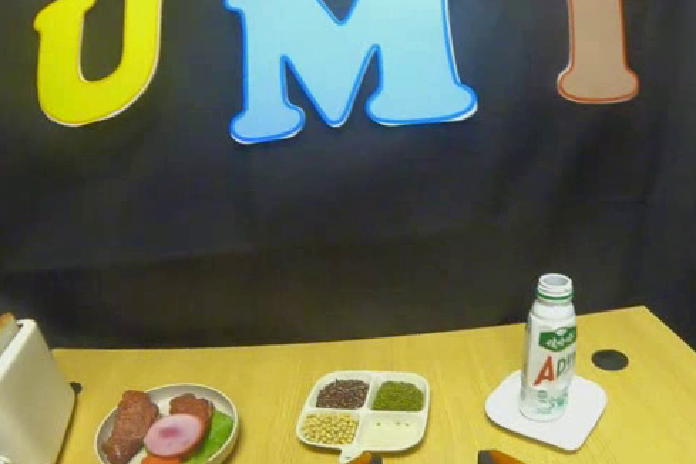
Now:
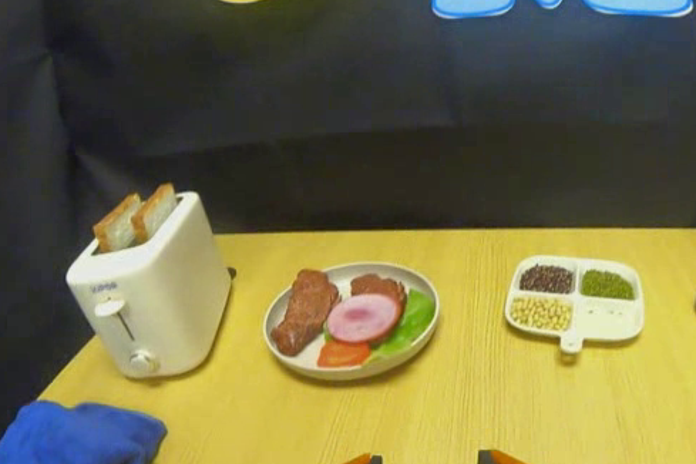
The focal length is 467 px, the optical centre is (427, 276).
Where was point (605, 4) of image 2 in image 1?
[388, 117]
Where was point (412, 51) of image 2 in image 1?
[214, 178]
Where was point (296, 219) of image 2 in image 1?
[132, 334]
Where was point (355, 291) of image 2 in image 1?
[172, 409]
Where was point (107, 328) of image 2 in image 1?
out of view
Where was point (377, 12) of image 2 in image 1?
[187, 135]
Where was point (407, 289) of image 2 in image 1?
[215, 408]
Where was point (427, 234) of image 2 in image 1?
[246, 349]
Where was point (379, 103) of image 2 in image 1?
[188, 227]
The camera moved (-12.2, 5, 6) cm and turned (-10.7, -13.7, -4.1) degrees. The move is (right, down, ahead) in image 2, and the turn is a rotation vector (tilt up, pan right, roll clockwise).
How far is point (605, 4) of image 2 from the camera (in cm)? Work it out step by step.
Match in image 1: (388, 117)
Lens distortion: too large to triangulate
Depth by eye ≈ 47.7 cm
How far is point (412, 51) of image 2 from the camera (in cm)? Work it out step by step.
Match in image 1: (214, 178)
Lens distortion: too large to triangulate
Depth by eye ≈ 56.0 cm
